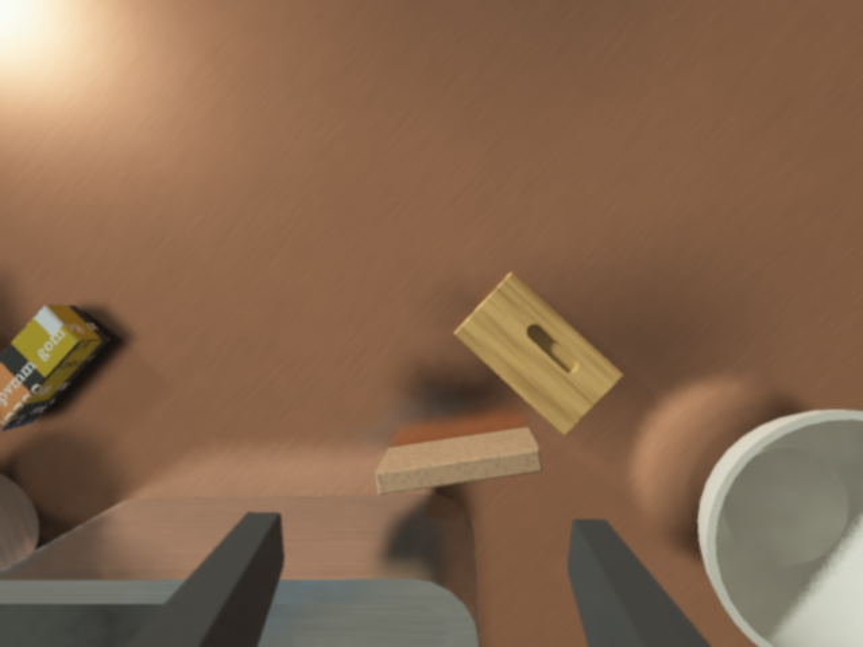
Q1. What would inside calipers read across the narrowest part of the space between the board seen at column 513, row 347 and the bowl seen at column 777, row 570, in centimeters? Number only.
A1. 4.4

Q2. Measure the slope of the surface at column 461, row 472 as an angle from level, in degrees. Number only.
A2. 0

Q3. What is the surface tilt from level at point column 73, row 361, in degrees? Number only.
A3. 89

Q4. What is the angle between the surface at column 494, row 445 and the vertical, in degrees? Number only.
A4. 0

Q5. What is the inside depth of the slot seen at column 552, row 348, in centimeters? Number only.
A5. 0.6

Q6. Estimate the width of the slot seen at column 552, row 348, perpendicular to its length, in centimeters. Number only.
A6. 0.6

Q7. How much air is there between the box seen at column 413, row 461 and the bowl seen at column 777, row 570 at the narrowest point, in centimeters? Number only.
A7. 5.8

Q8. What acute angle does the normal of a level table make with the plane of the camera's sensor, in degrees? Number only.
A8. 85

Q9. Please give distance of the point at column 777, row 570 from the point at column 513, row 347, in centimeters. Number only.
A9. 14.0

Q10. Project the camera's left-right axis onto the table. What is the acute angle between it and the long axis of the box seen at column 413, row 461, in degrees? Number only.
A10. 10

